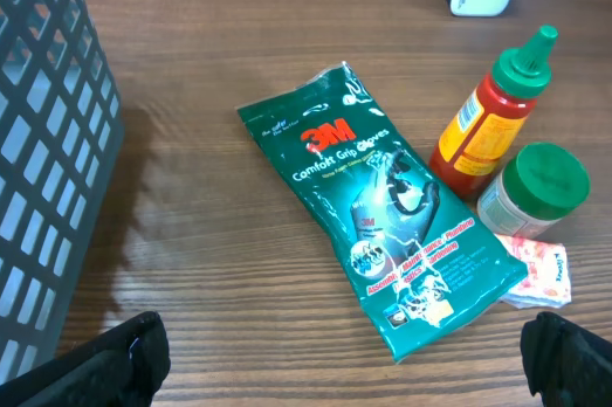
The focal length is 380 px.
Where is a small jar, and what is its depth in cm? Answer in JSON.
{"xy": [541, 186], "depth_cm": 30.8}
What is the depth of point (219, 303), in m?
0.32
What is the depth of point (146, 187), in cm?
35.8
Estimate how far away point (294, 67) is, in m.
0.46
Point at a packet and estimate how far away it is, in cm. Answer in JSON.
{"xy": [428, 266], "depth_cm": 32.1}
